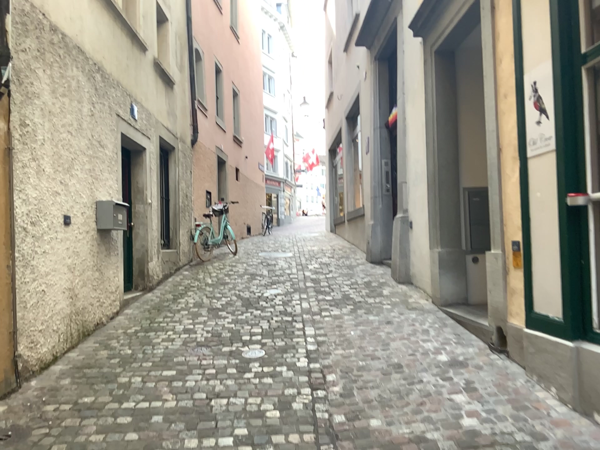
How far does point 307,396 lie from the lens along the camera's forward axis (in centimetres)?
320

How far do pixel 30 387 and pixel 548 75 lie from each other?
391cm

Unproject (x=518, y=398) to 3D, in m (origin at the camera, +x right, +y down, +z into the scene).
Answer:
(1.31, 1.02, 2.94)

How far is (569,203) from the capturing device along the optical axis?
9.26 ft

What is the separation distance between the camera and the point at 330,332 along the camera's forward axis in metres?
4.52

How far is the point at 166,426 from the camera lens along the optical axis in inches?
111

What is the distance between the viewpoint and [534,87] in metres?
3.15

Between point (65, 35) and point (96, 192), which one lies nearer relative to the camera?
point (65, 35)

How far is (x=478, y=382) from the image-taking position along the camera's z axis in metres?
3.21

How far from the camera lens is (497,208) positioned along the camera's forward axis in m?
3.68

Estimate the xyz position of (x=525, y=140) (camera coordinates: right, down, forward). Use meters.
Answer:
(1.52, -0.56, 3.30)

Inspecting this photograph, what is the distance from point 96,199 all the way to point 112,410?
2.49 m

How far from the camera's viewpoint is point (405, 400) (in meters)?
3.03

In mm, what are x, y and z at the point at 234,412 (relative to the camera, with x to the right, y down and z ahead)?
(-365, 1126, 3006)

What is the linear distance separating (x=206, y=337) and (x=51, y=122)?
222 centimetres

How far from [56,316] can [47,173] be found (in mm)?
1137

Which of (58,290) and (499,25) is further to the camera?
(58,290)

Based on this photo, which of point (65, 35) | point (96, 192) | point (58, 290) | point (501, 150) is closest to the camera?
point (501, 150)

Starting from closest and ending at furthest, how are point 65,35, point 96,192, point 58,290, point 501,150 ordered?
point 501,150, point 58,290, point 65,35, point 96,192

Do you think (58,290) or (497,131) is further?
(58,290)

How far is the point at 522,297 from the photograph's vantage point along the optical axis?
3371 millimetres

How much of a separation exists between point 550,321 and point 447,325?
158 cm

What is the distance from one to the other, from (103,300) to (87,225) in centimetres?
82
